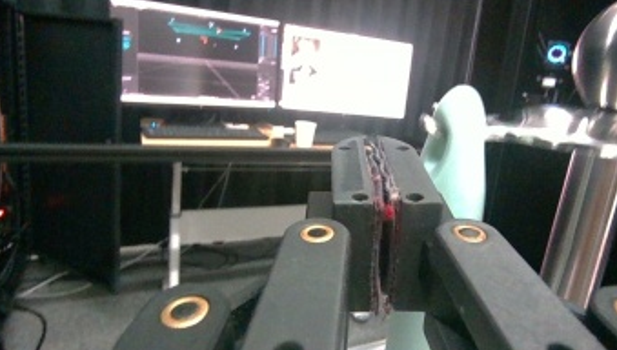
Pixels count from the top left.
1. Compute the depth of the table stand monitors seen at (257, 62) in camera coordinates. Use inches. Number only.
61.6
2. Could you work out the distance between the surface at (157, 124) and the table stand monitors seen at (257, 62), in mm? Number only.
445
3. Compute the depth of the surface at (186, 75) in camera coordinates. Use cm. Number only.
147.3
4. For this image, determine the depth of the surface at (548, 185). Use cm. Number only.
136.7
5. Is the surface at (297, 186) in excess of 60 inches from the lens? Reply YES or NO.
YES
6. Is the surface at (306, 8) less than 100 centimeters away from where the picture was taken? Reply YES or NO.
NO
